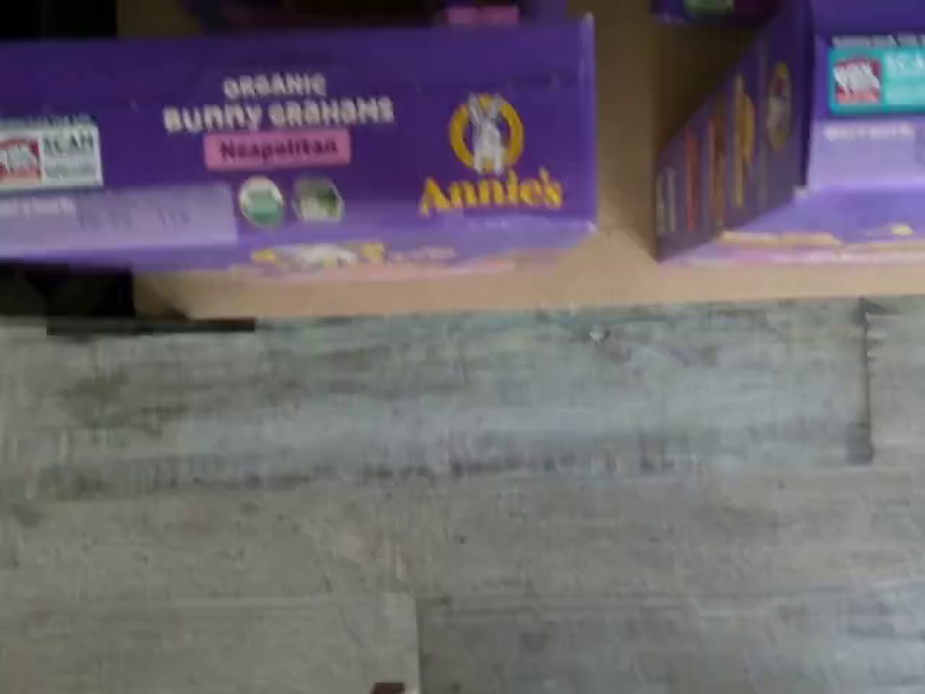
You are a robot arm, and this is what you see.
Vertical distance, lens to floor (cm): 46
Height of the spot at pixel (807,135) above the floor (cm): 27
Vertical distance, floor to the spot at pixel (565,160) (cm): 27
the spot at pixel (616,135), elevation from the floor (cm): 8
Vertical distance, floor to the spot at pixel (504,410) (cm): 0
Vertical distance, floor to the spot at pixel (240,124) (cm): 28
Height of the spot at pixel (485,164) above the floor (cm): 27
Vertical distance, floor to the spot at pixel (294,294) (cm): 7
